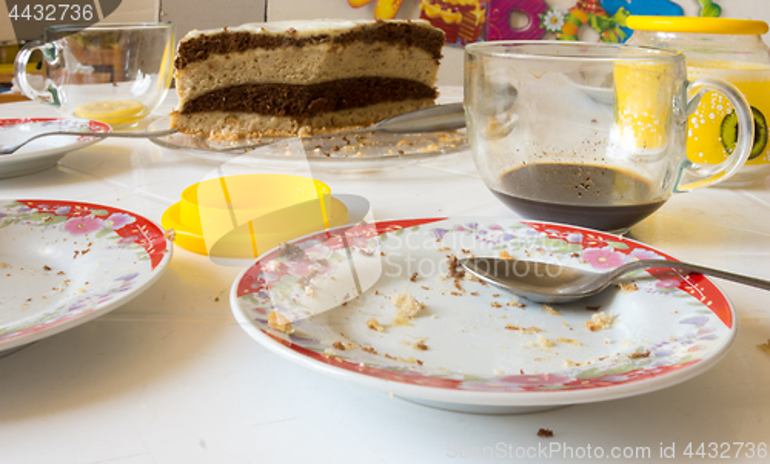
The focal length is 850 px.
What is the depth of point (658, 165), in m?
0.360
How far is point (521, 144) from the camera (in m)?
0.378
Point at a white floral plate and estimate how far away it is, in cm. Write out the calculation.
Location: (481, 319)
Opposite edges: (231, 296), (735, 333)
Apparent size = √((735 - 231)² + (333 - 296)²) = 505 px
True size ≈ 17.2 cm
Depth = focal length × true size / apparent size = 850 × 17.2 / 505 = 29.0 cm
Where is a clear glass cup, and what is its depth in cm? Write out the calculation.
Location: (589, 128)
Opposite edges: (465, 110), (749, 150)
Apparent size = √((749 - 465)² + (150 - 110)²) = 287 px
True size ≈ 12.3 cm
Depth = focal length × true size / apparent size = 850 × 12.3 / 287 = 36.4 cm
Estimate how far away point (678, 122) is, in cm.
35.4
